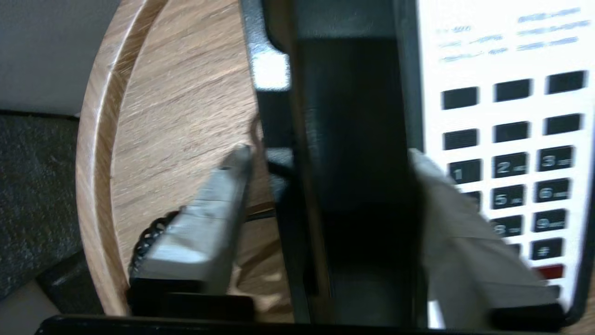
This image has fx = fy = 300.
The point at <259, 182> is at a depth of 0.175 m.
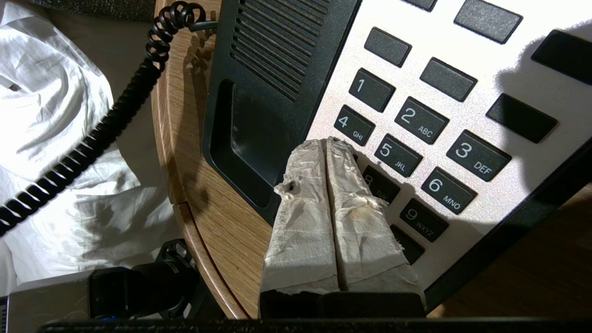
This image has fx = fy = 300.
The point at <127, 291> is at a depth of 0.441 m.
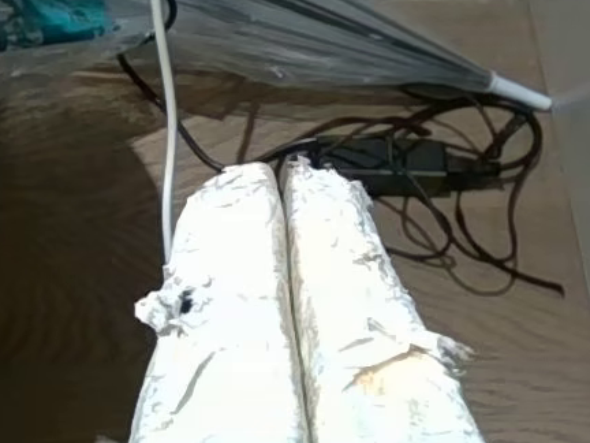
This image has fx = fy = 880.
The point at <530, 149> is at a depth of 0.815 m.
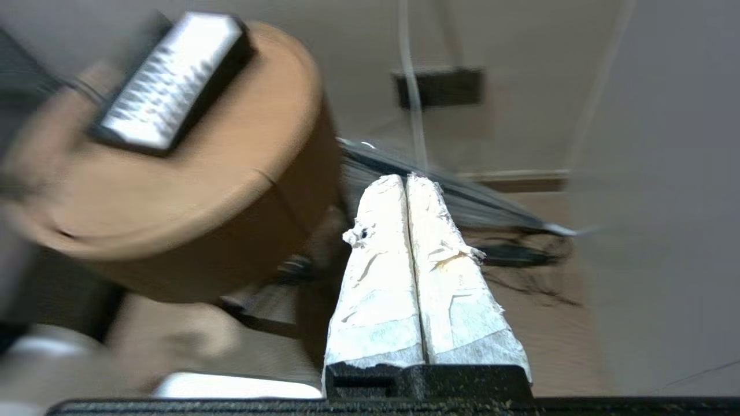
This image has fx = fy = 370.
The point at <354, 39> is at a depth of 0.676 m.
